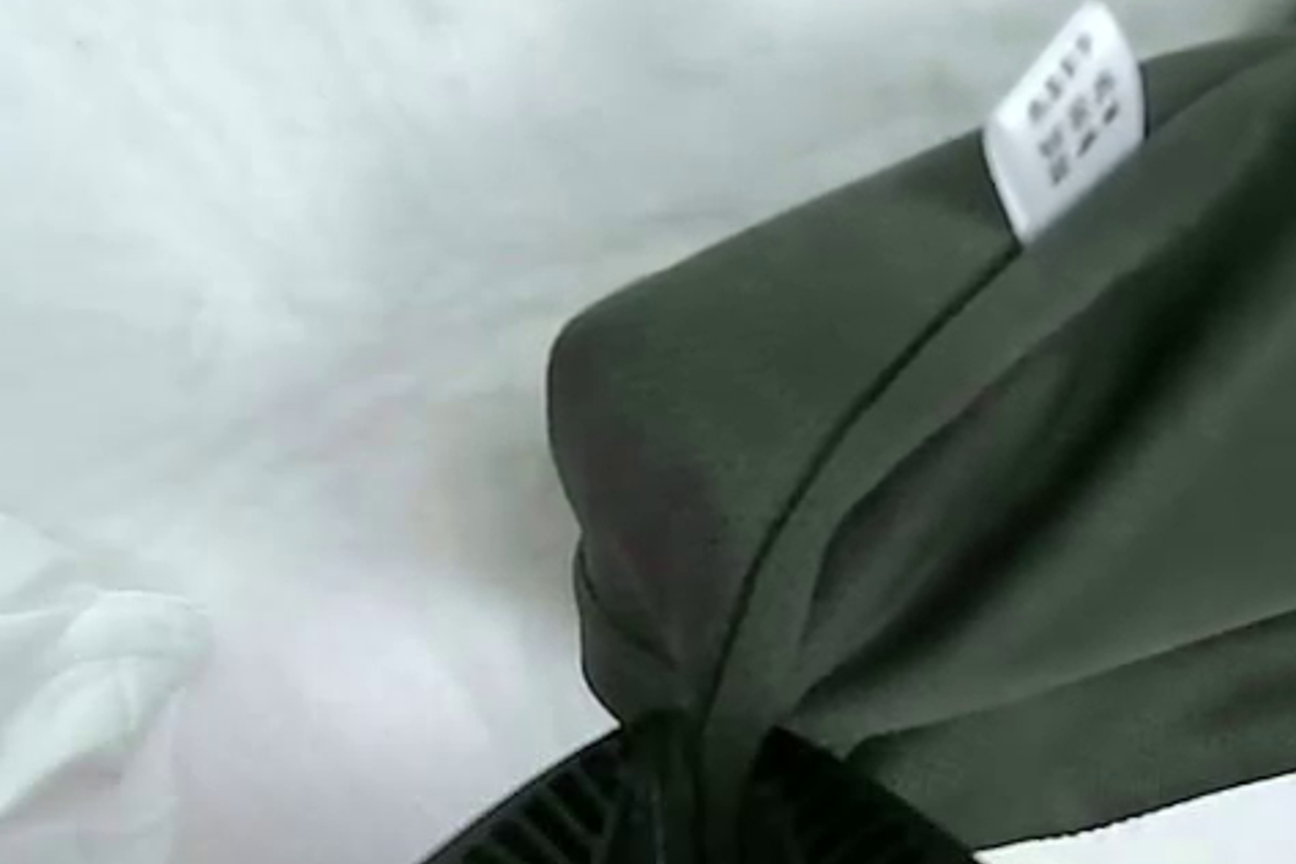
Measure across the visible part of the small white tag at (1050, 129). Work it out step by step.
Physical size ≈ 1.9 cm
Edges: (996, 179), (1134, 55)
Apparent size = √((1134 − 996)² + (179 − 55)²) = 186 px
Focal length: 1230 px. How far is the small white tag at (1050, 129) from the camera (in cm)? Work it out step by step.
Depth = focal length × physical size / apparent size = 1230 × 1.9 / 186 = 12.6 cm
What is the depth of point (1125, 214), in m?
0.138
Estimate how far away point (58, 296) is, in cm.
15.1
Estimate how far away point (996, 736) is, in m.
0.177
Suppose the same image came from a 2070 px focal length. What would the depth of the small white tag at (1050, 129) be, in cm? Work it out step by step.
Depth = focal length × physical size / apparent size = 2070 × 1.9 / 186 = 21.1 cm
